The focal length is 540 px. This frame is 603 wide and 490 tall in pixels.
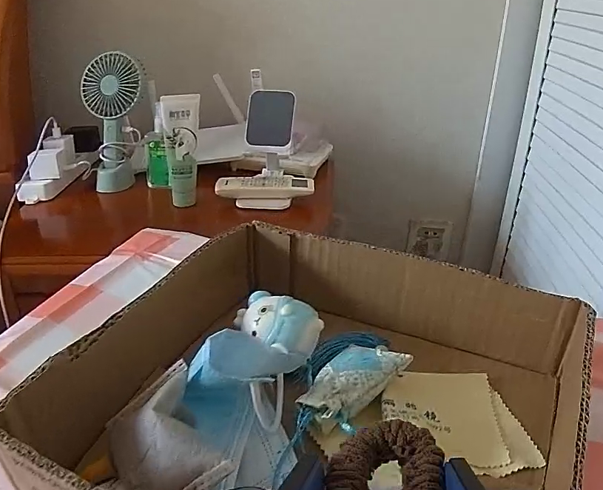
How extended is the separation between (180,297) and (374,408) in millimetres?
144

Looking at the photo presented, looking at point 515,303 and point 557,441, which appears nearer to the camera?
point 557,441

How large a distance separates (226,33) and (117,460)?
816mm

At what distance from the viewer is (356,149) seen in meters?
1.007

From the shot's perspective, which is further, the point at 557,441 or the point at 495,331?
the point at 495,331

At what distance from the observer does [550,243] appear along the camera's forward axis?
2.588 ft

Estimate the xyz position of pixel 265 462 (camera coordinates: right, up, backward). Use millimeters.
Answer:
(-20, -107, -259)

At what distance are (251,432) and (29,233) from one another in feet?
1.875

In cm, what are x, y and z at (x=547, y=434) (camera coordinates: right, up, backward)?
(14.8, -11.2, -29.5)

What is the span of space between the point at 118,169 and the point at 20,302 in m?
0.255

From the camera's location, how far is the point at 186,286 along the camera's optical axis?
357 millimetres

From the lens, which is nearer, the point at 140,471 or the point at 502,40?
the point at 140,471

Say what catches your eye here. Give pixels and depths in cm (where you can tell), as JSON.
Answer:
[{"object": "open cardboard box", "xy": [574, 368]}, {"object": "wooden nightstand", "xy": [167, 220]}, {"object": "small plush toy", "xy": [278, 317], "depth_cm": 32.7}, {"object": "patterned pouch", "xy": [359, 380], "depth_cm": 29.6}, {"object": "blue face mask", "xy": [245, 383]}, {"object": "yellow cloth", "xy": [463, 420], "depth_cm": 29.8}]

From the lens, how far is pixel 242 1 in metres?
0.893

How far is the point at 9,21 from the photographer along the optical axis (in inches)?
28.96

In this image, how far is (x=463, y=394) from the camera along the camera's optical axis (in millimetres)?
319

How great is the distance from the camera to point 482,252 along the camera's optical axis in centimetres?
105.9

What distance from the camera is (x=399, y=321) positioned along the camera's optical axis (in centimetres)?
38.6
